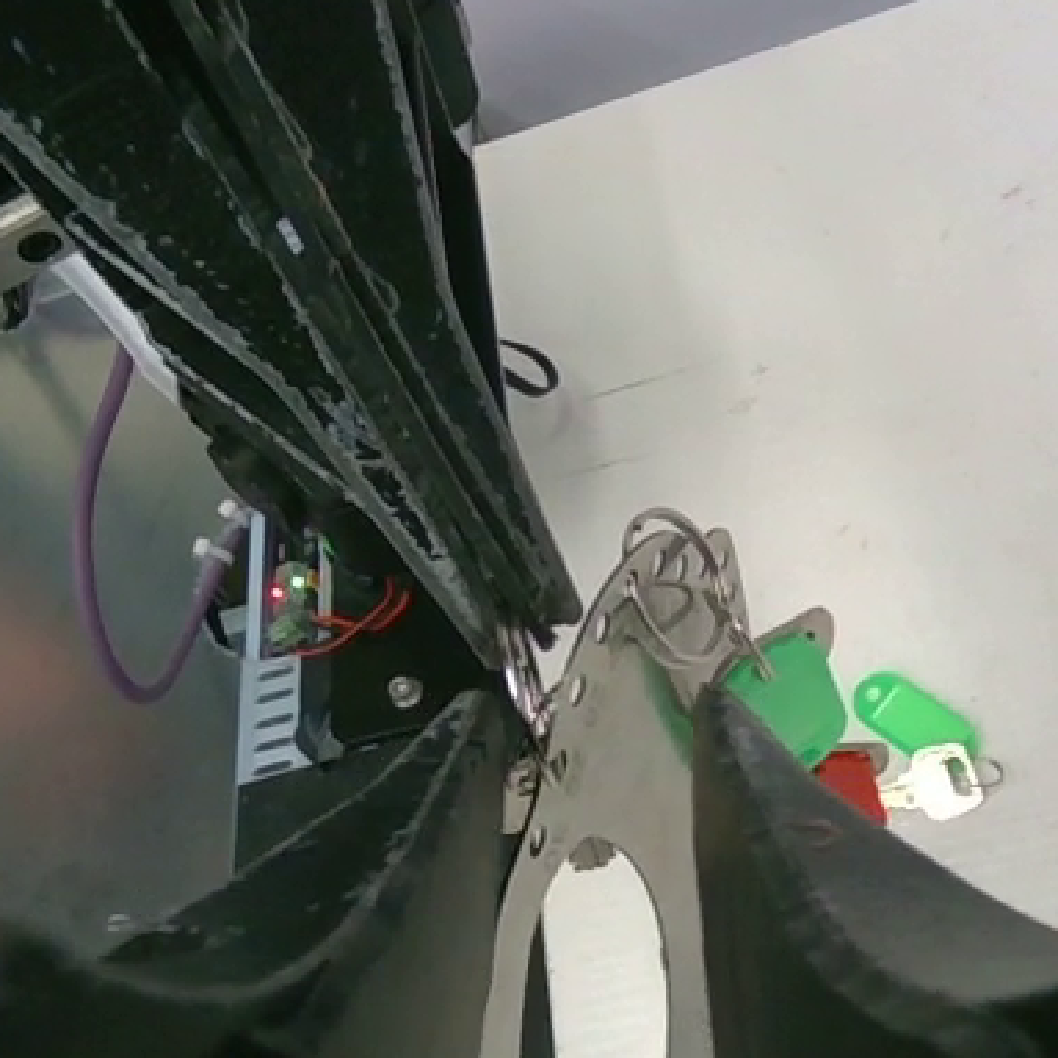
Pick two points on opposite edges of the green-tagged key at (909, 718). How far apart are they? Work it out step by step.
True span ~ 3.8 cm
Opposite edges: (861, 686), (950, 745)
Span in pixels = sqrt((950 - 861)**2 + (745 - 686)**2) = 107 px
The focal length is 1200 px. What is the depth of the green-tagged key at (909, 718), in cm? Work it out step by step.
Distance = focal length * true span / span in pixels = 1200 * 3.8 / 107 = 42.6 cm
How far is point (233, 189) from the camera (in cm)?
12.2
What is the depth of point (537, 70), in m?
0.707
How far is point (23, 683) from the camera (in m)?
0.565
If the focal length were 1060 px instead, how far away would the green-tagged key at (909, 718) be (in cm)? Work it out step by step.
Distance = focal length * true span / span in pixels = 1060 * 3.8 / 107 = 37.6 cm
